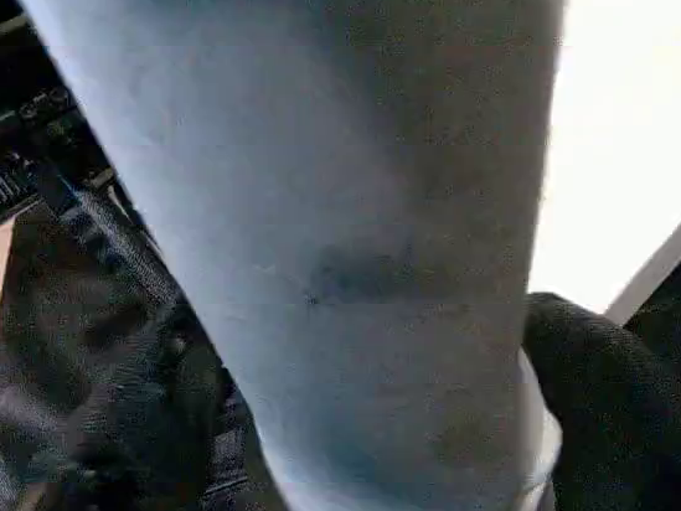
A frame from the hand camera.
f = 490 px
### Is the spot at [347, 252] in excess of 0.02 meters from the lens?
yes

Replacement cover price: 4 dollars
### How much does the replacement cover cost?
4 dollars

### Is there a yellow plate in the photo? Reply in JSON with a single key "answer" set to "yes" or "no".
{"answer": "no"}

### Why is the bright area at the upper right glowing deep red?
It isn't red; it's white.

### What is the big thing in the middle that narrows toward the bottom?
Unclear; a smooth, pale grey tapering form.

